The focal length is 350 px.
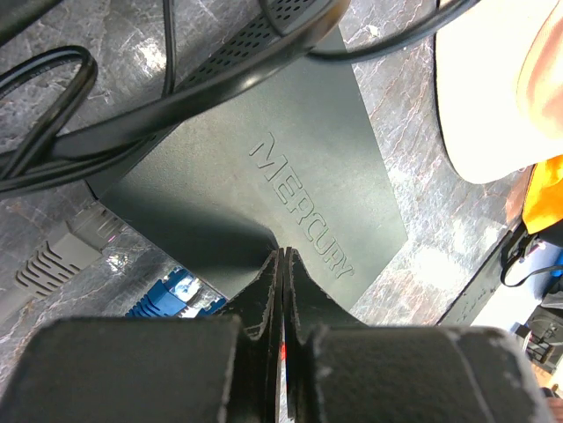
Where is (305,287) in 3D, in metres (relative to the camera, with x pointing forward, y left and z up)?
(0.100, -0.006, -0.022)

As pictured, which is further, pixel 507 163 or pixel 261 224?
pixel 507 163

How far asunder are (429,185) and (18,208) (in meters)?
0.26

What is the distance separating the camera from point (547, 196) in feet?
1.56

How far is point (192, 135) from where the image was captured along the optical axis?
0.10m

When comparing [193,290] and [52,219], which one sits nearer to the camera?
[52,219]

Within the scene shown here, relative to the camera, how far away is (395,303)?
1.047 ft

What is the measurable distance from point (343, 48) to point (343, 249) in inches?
3.84

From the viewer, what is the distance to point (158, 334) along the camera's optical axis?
0.109ft

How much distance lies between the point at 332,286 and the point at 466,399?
0.16m

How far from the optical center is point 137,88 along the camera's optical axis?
113mm

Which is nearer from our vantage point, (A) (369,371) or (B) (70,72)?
(A) (369,371)

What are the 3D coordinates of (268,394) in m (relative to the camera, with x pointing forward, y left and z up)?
(0.064, 0.003, -0.034)

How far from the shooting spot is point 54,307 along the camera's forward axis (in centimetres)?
12.5

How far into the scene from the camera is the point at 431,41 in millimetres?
199

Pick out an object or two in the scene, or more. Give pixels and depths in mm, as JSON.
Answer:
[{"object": "switch", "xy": [255, 167], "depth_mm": 125}]

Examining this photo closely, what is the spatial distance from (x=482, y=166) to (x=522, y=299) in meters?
0.60

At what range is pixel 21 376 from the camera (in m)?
0.03
